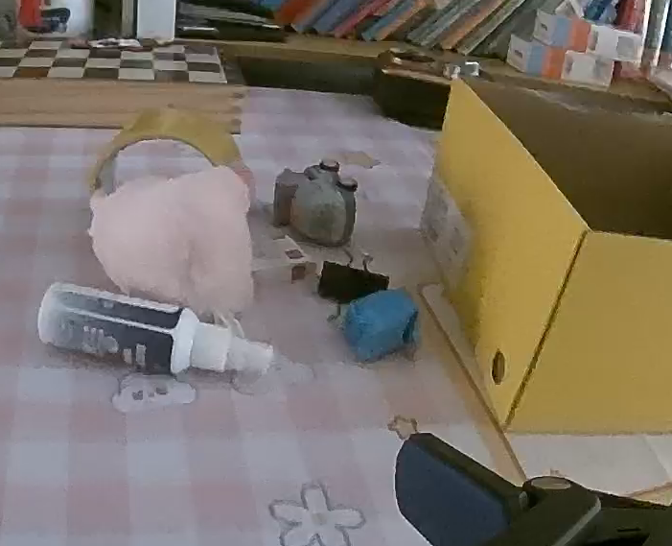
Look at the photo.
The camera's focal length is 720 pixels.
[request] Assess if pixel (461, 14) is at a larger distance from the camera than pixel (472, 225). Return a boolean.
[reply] True
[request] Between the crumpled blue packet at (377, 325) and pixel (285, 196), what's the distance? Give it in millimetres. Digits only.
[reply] 140
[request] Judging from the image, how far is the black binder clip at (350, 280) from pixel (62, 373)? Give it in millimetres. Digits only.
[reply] 178
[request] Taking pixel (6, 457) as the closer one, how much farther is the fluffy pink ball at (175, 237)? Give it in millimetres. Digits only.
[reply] 73
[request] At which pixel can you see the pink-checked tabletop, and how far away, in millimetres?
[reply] (36, 477), 277 mm
